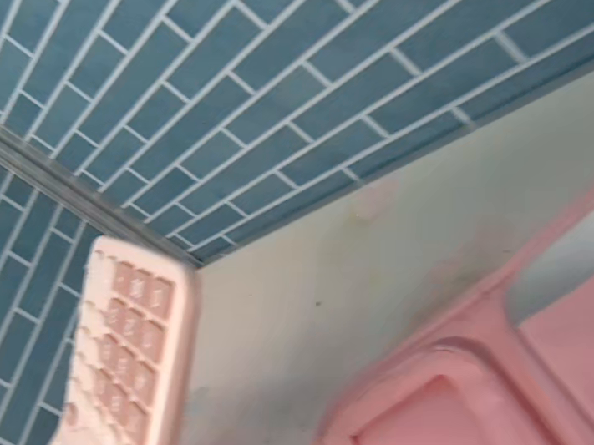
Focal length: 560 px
Input: Work out which of the pale pink calculator at (124, 394) and the surface at (30, 413) is closer to the camera.
[A] the surface at (30, 413)
[B] the pale pink calculator at (124, 394)
Output: B
Input: Is the surface at (106, 376) at a shallower depth than the surface at (211, 55)?
[A] No
[B] Yes
Output: B
Input: Distance of the surface at (185, 105) from camera < 40 cm?
[A] Yes
[B] No
Output: B
Input: Ranking the surface at (170, 374) and the surface at (280, 434) by distance from the camera, which comes out farther?
[A] the surface at (280, 434)
[B] the surface at (170, 374)
Output: A
Input: how far away is the surface at (363, 44) from the camera in this shot
[A] 107.9 cm
[B] 56.1 cm
Output: B
Input: How much is the distance from the surface at (170, 374) to the pale pink calculator at (124, 394)?
[A] 3.5 cm
[B] 1.8 cm
Output: A
